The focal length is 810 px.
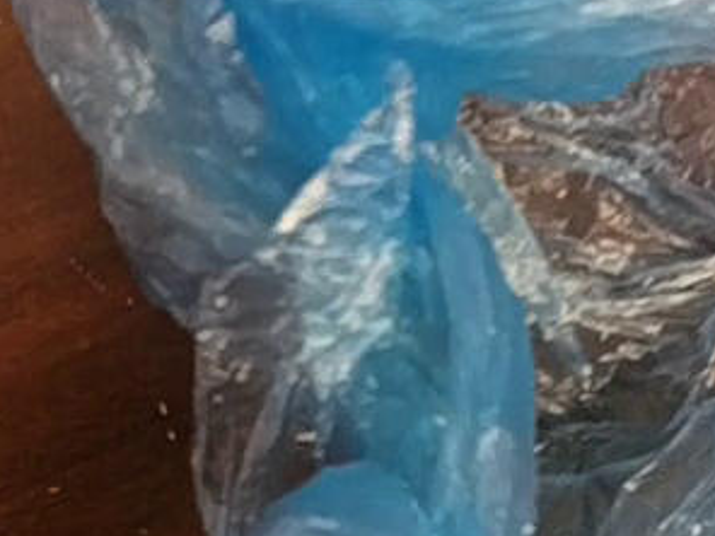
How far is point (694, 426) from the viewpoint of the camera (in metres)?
0.160

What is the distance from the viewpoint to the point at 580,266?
17.0 cm

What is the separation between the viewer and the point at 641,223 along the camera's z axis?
6.93 inches

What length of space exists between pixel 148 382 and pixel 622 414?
0.098 m

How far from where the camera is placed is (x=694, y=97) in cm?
18.9

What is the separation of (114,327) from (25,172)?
45 millimetres

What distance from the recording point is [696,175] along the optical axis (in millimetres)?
183

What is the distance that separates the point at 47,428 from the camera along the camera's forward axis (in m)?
0.158

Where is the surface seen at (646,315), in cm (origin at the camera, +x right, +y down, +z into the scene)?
(6.3, 1.0, 17.0)

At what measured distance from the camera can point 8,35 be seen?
19.2cm

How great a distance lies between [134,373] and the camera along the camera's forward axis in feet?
0.540

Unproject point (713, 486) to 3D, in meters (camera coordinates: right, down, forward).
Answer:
(0.074, 0.045, 0.153)

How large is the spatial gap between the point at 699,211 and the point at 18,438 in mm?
161

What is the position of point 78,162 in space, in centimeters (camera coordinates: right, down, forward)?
(-6.5, -2.5, 18.1)

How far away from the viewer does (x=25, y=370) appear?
162 millimetres
